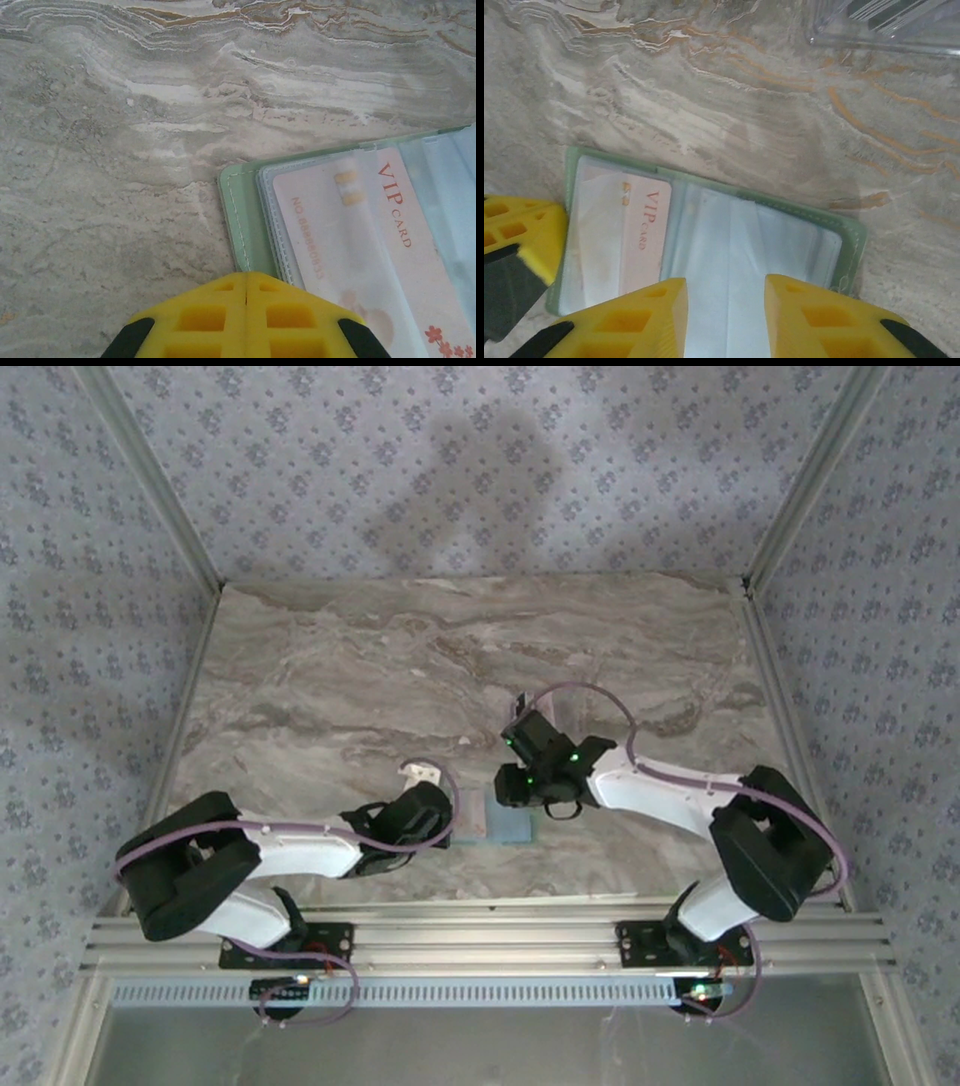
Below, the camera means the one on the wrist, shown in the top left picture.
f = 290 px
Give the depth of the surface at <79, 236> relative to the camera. 9.0 cm.
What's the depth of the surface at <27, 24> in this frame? 10.1 cm.
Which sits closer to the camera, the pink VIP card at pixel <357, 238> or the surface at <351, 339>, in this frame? The surface at <351, 339>.
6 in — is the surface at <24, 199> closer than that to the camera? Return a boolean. True
